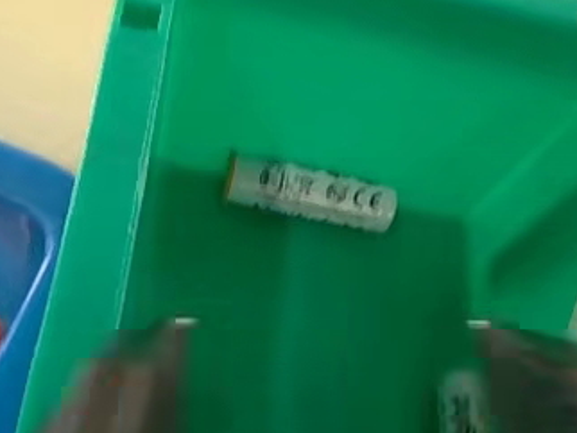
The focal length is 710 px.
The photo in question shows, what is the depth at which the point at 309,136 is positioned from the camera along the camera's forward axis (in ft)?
0.67

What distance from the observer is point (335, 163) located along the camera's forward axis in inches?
8.47

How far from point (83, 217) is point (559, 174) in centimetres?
12.9

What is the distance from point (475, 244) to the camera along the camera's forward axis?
0.23 metres

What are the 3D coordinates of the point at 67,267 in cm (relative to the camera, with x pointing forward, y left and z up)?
(10.6, 3.4, -0.8)

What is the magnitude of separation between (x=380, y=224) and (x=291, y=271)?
3.2cm

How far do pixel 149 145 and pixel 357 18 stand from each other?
6.3 cm

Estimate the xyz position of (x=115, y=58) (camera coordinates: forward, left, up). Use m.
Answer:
(0.129, 0.031, 0.028)

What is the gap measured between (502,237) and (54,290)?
0.495ft

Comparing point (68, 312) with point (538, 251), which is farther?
point (538, 251)

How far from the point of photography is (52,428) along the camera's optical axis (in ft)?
0.22

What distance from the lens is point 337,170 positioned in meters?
0.22

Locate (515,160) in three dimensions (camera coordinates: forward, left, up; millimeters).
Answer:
(206, -63, 15)

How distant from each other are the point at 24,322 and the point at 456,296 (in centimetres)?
13.7

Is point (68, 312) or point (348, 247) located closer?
point (68, 312)

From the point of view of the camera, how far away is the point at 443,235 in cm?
23.1

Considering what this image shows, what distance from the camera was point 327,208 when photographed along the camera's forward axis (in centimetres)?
21.5

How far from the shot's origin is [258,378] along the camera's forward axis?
19.1cm

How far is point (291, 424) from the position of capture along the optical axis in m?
0.19

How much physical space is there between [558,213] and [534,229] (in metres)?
0.01
